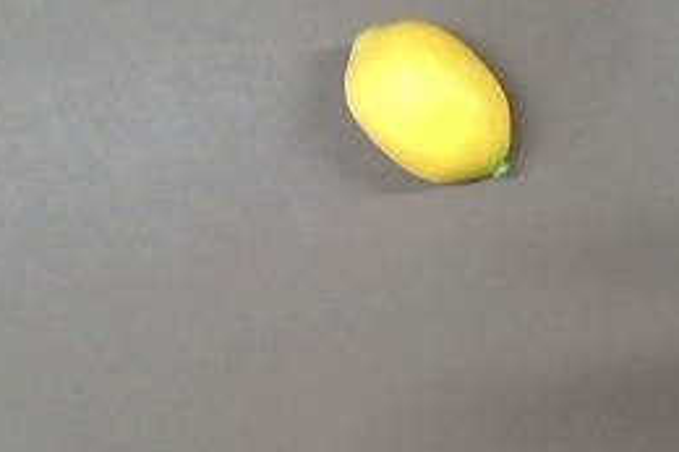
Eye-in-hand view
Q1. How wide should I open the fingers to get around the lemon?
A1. 7.3 centimeters

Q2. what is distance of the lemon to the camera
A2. 45.4 centimeters

